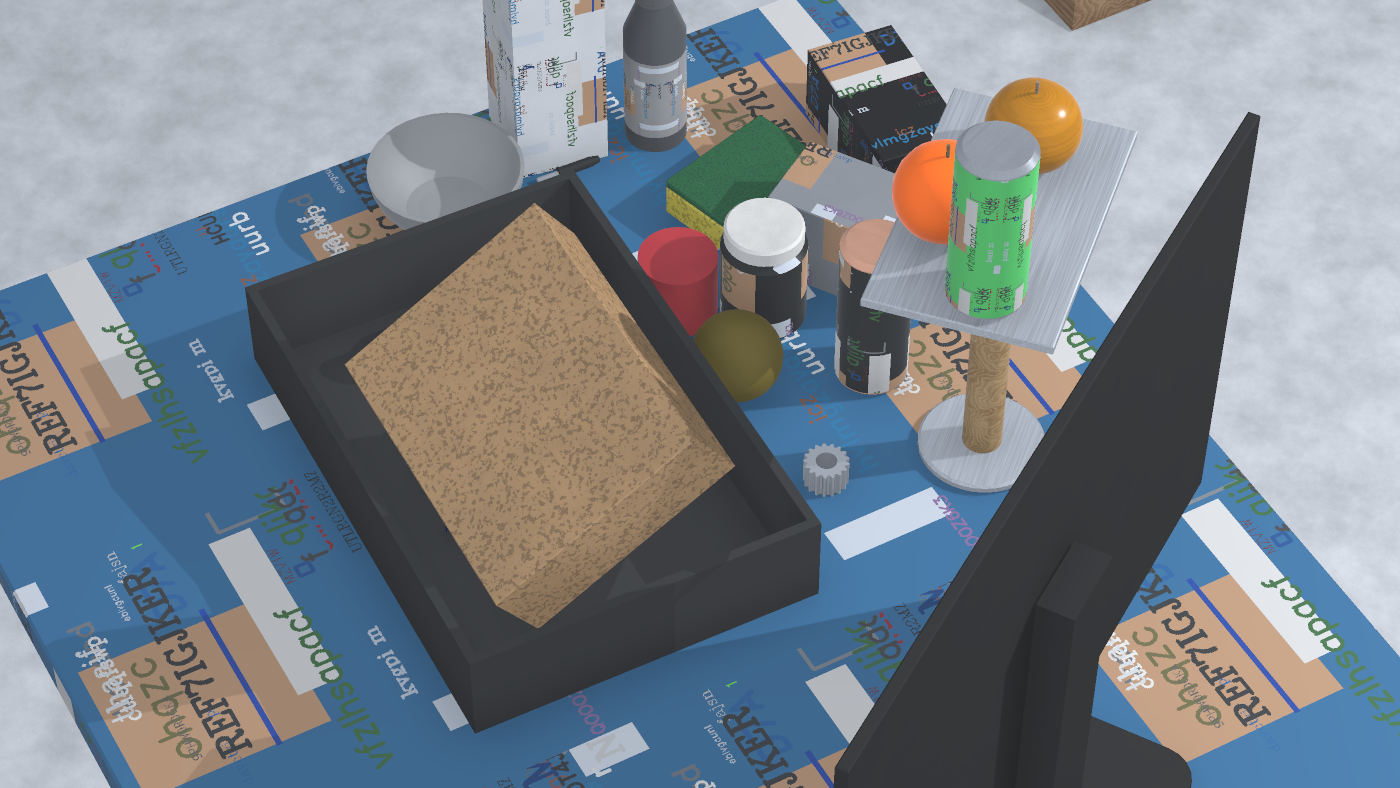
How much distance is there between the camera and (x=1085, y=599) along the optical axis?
2114 mm

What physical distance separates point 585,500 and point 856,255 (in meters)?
0.29

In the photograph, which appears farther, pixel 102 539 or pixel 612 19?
pixel 612 19

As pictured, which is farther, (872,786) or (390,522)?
(390,522)

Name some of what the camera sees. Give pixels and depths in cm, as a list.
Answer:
- plug (572, 166): 274.2 cm
- can (991, 219): 225.1 cm

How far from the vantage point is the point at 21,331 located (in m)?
2.64

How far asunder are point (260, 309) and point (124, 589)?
224 mm

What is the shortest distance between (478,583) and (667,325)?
0.23 metres

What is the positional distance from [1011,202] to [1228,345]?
1580mm

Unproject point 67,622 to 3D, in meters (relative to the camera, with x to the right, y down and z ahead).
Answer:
(-0.431, 0.156, 2.457)

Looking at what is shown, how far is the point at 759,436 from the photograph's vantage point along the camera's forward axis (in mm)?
2471

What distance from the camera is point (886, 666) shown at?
2433 mm

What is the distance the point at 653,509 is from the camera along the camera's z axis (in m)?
2.38

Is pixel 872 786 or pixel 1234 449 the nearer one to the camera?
pixel 872 786

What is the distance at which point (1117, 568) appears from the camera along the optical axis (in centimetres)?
229.6

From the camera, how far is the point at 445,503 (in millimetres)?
2406

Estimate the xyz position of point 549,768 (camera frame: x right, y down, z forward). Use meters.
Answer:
(-0.099, 0.247, 2.376)

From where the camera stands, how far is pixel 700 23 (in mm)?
4109
